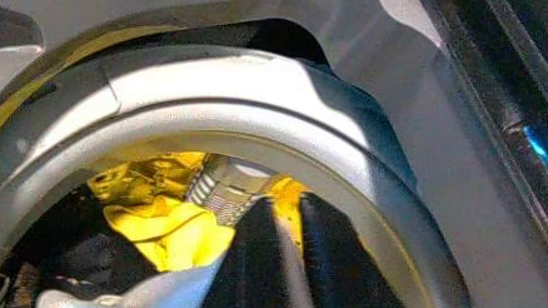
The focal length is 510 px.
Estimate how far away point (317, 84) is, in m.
0.409
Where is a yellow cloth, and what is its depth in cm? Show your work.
Pixel: (179, 236)
Edges: (143, 252), (189, 203)
Span in the image = √((189 − 143)² + (252 − 203)²) = 67 px
Physical span ≈ 6.5 cm
Distance = focal length × physical span / span in the image = 510 × 6.5 / 67 = 49.5 cm
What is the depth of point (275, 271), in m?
0.078
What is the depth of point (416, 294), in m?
0.420
